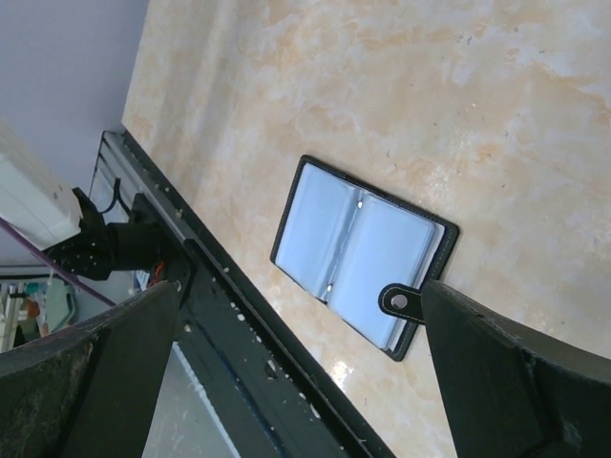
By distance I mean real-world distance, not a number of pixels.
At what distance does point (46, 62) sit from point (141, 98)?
0.159 meters

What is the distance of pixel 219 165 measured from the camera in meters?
0.465

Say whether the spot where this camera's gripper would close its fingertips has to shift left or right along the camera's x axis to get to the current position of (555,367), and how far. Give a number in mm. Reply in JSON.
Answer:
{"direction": "right", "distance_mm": 47}

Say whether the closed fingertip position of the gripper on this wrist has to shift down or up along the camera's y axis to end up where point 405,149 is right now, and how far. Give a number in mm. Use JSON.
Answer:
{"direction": "up", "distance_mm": 78}

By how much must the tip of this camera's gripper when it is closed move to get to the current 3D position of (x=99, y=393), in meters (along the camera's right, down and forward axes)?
(-0.044, 0.015, -0.057)

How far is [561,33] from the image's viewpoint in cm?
22.1

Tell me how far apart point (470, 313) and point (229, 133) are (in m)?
0.388

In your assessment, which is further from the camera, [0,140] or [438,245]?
[0,140]

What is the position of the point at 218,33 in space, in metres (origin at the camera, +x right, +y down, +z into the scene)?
(-0.100, -0.224, 0.475)

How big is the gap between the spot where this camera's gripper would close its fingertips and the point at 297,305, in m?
0.223

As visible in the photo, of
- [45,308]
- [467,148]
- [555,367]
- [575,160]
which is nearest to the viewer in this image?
[555,367]

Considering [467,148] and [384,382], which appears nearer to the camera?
[467,148]

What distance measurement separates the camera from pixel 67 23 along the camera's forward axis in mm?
622

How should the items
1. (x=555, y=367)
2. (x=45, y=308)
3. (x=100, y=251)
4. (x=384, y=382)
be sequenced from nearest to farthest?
1. (x=555, y=367)
2. (x=384, y=382)
3. (x=100, y=251)
4. (x=45, y=308)

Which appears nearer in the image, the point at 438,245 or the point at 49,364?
the point at 49,364

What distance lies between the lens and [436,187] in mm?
272

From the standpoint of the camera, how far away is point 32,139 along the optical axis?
0.683 meters

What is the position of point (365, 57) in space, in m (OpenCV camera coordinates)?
(0.046, -0.132, 0.318)

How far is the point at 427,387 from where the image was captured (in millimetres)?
272

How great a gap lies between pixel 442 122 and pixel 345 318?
15.8 centimetres

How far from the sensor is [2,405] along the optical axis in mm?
62

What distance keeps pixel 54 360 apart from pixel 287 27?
376 millimetres

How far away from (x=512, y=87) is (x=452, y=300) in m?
0.175

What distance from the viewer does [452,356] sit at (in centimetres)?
11.8

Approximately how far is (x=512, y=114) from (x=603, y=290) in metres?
0.108

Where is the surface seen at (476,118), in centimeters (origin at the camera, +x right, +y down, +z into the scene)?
(10.6, -6.8, 25.3)

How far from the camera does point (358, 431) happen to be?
0.318 m
